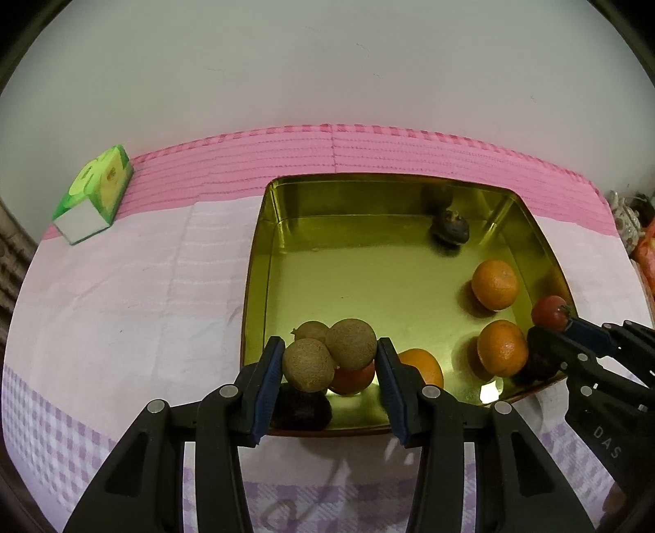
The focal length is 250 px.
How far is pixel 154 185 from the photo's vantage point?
0.274 metres

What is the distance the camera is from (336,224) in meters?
0.224

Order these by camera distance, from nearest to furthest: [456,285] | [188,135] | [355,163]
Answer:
[456,285]
[355,163]
[188,135]

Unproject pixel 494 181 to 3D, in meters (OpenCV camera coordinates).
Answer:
(0.228, -0.131, 0.273)

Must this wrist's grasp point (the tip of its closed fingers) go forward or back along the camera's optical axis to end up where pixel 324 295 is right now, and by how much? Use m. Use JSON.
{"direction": "forward", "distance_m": 0.058}

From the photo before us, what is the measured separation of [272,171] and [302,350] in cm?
23.0

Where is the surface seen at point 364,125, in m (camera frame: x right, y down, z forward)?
(0.052, -0.222, 0.320)

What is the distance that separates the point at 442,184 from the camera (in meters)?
0.195

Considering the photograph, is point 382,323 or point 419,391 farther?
point 382,323

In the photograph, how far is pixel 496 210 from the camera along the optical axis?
212 millimetres

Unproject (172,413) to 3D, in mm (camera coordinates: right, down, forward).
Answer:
(-54, 48, 66)

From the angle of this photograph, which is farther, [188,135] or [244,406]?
[188,135]

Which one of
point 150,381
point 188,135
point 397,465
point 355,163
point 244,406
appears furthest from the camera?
point 188,135

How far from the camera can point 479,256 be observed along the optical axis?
207 millimetres

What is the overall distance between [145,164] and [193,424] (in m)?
0.423

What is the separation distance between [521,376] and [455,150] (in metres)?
0.310

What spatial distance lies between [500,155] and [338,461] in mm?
453

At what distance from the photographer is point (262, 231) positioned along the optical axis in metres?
0.168

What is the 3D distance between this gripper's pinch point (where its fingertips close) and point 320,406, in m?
0.049

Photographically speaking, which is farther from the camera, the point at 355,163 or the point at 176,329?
the point at 355,163

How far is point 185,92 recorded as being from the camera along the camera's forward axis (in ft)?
0.830

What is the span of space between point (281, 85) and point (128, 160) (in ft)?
0.885

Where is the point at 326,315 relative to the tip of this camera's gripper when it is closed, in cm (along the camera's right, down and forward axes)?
(-0.2, -0.7, 5.0)

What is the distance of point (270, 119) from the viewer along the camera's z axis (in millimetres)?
313

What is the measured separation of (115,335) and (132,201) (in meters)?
0.201

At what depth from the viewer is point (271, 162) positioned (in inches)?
10.98

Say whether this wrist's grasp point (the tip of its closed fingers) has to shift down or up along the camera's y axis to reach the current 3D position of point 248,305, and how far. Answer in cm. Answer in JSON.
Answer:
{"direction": "up", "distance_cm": 1.9}
